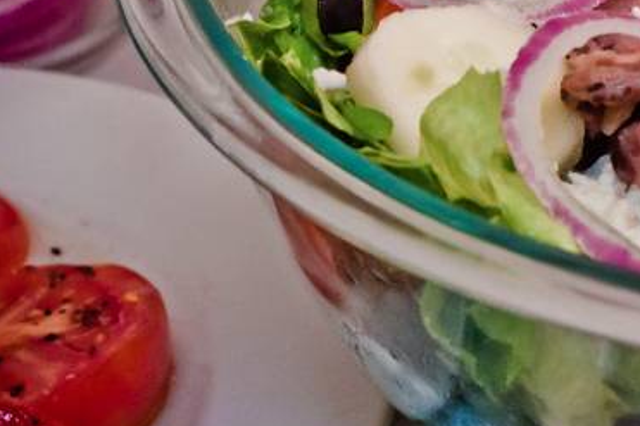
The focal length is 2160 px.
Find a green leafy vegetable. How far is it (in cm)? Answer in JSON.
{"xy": [482, 157], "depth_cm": 38.3}
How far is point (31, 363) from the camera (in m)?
0.414
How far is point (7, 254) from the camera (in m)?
0.458
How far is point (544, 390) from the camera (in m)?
0.358
